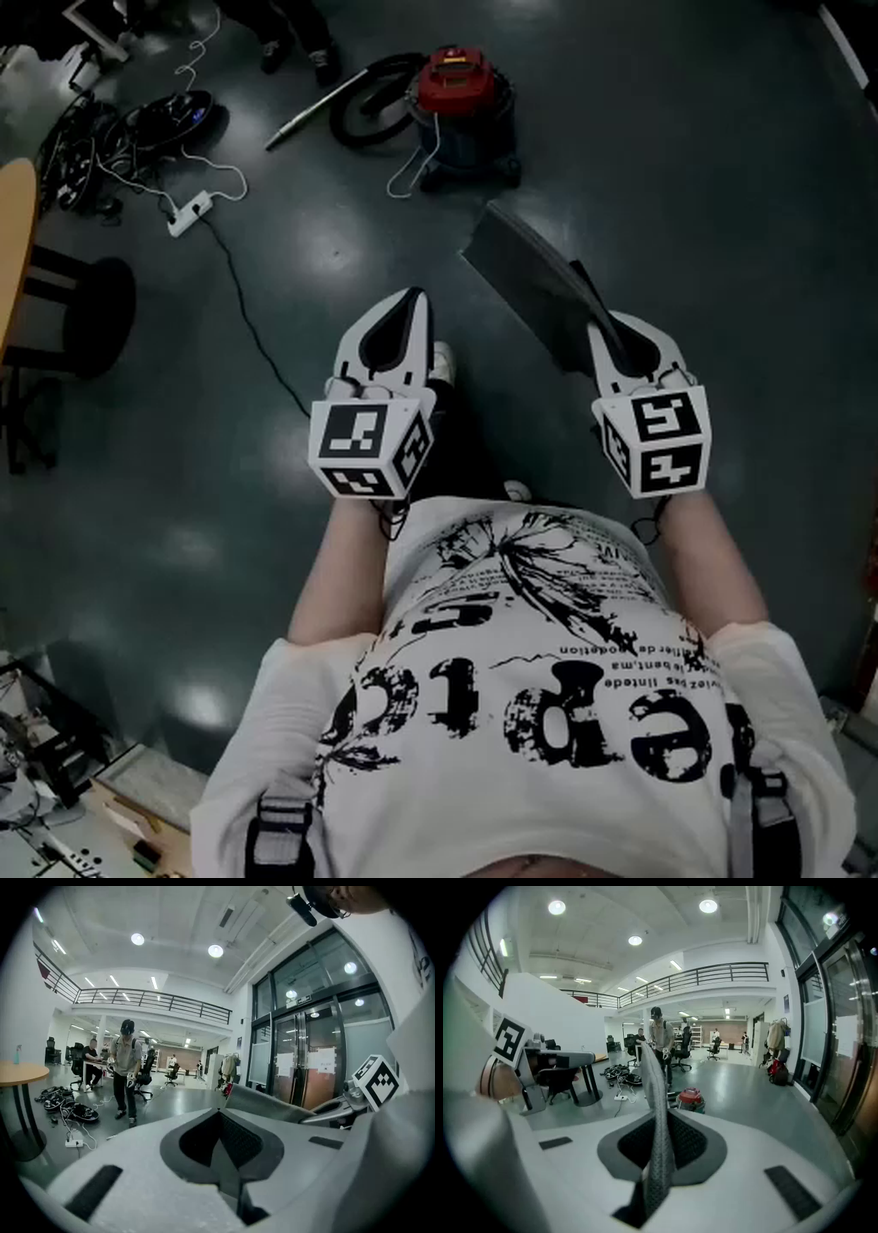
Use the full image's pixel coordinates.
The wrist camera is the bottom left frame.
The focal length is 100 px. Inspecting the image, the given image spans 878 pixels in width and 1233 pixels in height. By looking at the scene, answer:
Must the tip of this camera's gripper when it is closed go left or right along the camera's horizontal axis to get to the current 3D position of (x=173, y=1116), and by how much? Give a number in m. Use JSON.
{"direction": "left", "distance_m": 0.834}

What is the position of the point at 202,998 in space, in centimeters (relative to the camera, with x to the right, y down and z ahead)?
(-67.5, -281.4, 433.0)

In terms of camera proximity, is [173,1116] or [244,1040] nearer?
[173,1116]

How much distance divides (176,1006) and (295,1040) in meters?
4.385

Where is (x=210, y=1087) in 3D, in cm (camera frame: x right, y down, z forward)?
(-33.8, 140.7, 478.5)

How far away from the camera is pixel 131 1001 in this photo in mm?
3202

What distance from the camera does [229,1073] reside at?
3.262 metres

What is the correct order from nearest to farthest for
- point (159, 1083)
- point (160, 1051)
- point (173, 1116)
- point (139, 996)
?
point (173, 1116) < point (139, 996) < point (159, 1083) < point (160, 1051)

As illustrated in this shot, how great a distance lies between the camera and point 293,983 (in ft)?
6.917

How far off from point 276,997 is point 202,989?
334.9cm

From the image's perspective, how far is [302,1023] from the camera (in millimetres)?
1839

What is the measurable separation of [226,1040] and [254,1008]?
2.079 meters

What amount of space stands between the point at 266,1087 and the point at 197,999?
14.545ft

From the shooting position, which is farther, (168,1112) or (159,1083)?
(159,1083)

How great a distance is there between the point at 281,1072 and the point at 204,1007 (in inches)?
156.05

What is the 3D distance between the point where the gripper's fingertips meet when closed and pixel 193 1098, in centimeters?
309.4

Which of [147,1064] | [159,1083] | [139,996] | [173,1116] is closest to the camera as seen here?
[173,1116]

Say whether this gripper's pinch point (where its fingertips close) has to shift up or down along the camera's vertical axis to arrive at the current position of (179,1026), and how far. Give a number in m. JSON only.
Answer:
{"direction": "up", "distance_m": 1.347}

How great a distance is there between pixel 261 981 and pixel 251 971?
23.88 inches

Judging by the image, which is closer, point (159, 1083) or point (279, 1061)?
point (279, 1061)

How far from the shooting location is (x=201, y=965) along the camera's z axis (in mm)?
3639

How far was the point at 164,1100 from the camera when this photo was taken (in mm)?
2291

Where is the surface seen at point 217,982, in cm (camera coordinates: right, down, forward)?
(-1.3, -379.0, 440.6)

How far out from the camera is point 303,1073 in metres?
1.752

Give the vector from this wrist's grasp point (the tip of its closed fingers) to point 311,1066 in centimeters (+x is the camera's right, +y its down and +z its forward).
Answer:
(186.6, 11.2, 151.9)

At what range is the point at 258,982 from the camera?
11.648 ft

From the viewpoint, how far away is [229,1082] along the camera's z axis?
379.2 centimetres
